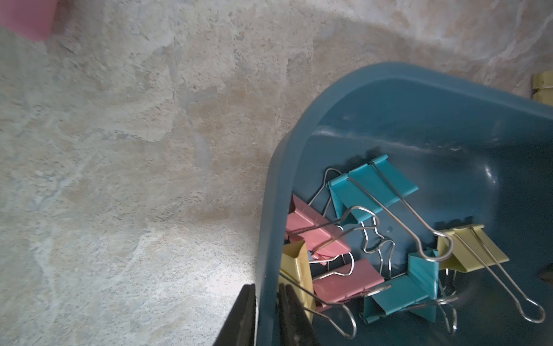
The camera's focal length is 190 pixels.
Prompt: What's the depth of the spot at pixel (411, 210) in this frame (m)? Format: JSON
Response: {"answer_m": 0.151}

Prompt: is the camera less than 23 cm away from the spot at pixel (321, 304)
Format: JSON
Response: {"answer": true}

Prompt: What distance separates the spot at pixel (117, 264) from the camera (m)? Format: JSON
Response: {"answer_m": 0.115}

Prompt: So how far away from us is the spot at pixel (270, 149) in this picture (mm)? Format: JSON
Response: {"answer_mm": 128}

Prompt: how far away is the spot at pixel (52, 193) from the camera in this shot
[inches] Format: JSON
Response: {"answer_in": 4.1}

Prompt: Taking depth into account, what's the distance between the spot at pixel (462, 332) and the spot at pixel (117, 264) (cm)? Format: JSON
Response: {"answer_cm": 25.1}

